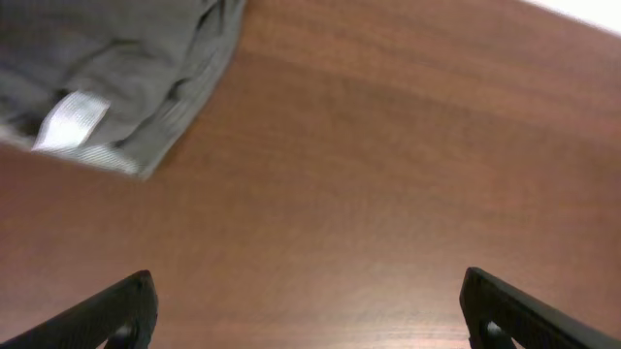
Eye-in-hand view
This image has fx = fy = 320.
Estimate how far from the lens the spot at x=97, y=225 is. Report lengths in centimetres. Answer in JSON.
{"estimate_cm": 25.1}
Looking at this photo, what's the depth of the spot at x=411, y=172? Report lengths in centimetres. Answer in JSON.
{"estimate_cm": 32.3}
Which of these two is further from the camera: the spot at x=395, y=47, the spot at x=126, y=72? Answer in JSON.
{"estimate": "spot at x=395, y=47"}
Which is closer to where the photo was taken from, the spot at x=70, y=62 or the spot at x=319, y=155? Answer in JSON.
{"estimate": "spot at x=70, y=62"}
